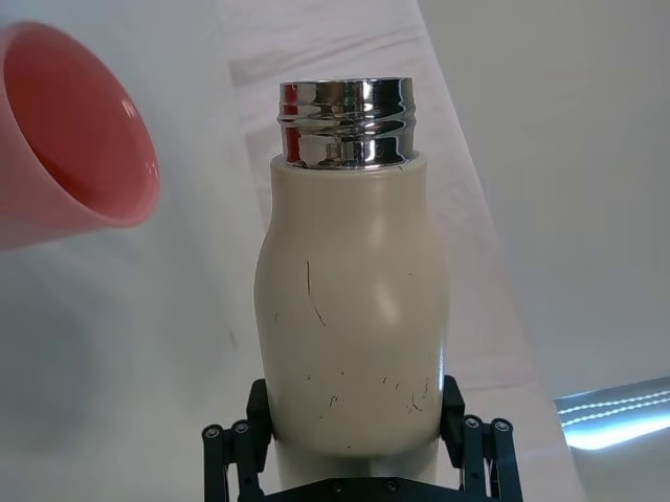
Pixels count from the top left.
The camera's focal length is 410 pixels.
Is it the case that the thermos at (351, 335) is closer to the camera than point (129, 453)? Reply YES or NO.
YES
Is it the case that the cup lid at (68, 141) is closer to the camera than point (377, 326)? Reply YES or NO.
NO
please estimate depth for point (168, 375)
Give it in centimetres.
27.2 cm
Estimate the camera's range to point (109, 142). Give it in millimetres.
165 mm
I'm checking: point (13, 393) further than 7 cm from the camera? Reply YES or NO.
YES
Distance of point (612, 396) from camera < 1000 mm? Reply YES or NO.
YES
